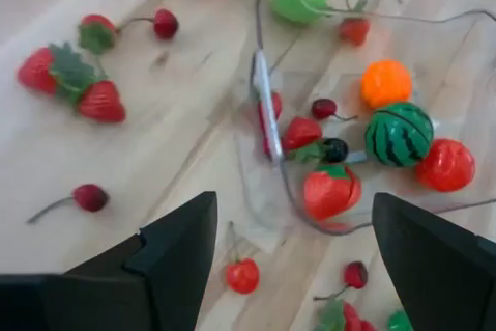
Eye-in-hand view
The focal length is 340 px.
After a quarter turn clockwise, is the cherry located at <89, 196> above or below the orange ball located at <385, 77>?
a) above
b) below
a
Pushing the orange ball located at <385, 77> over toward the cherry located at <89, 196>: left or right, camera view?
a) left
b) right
a
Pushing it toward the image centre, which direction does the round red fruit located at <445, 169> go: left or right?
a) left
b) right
a
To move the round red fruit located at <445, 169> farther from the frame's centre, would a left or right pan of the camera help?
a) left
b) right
a
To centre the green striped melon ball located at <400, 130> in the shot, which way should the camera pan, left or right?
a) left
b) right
b
